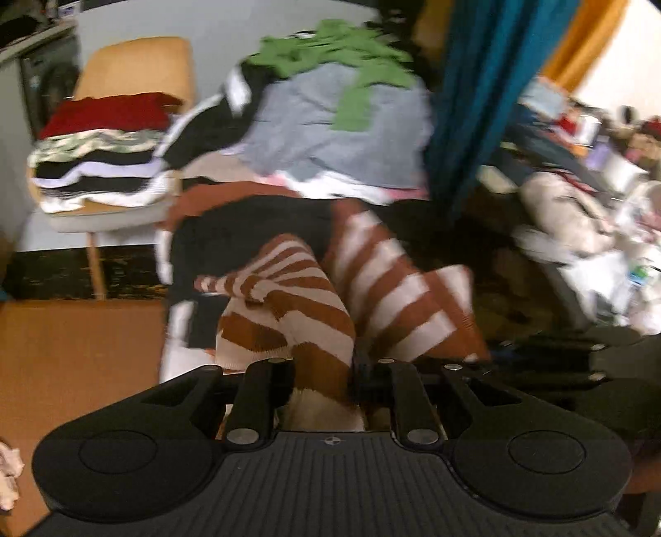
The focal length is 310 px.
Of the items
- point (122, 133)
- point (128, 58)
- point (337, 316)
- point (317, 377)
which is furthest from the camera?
point (128, 58)

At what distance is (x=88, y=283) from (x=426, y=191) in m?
1.184

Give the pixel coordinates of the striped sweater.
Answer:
(371, 290)

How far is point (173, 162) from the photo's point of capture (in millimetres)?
581

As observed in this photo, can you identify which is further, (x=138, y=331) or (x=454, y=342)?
(x=138, y=331)

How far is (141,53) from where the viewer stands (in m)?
0.645

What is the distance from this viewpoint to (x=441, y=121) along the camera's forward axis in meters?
0.545

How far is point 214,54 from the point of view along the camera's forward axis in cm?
141.8

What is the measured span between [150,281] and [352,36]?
100.4 centimetres

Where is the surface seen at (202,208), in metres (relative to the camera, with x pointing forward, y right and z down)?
(0.524, -0.236, -0.118)

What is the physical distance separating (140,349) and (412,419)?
101.7 centimetres

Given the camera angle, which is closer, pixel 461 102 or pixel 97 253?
pixel 461 102

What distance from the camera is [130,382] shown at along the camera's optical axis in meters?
0.765

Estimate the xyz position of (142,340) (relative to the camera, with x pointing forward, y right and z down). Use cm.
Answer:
(85.3, -61.6, 22.3)

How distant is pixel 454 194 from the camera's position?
61.9 cm

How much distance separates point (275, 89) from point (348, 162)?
23.0 centimetres

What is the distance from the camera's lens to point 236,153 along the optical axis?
1.984 ft

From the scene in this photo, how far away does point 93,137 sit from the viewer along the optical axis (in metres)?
0.525
